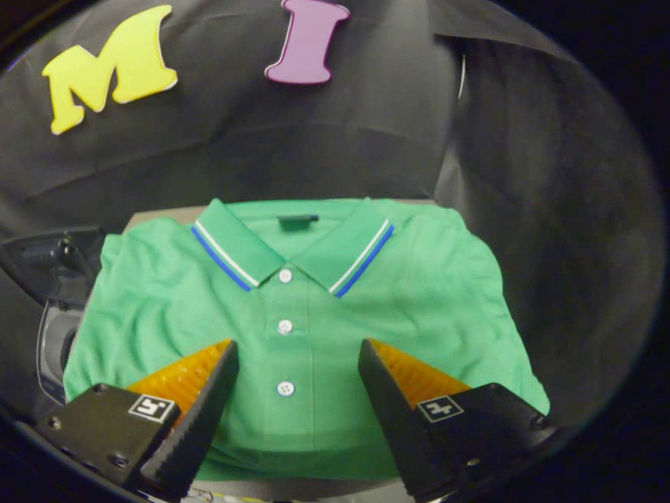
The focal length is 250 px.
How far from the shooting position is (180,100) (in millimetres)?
336

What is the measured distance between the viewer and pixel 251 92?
386 millimetres

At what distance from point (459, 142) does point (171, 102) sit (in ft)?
2.12

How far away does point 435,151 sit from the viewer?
0.51 m

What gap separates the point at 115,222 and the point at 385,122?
31.04 inches

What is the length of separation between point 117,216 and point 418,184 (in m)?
0.83

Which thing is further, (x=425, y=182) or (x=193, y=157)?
(x=425, y=182)

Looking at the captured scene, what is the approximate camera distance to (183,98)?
33.5 cm

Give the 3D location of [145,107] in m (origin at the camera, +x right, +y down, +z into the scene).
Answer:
(-0.380, -0.352, 0.307)

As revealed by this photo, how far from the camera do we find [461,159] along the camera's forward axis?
49.8 centimetres

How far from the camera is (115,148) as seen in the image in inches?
13.49

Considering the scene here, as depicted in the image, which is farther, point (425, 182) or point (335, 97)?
point (425, 182)

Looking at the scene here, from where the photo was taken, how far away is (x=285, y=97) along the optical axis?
0.42 meters

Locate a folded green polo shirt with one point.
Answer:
[296, 310]

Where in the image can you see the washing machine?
(53, 310)

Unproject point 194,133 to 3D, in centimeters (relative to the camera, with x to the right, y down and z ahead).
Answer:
(-29.6, -29.8, 41.5)

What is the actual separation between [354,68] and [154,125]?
453mm

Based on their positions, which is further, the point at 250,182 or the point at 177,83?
the point at 250,182

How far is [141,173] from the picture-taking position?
1.414 ft
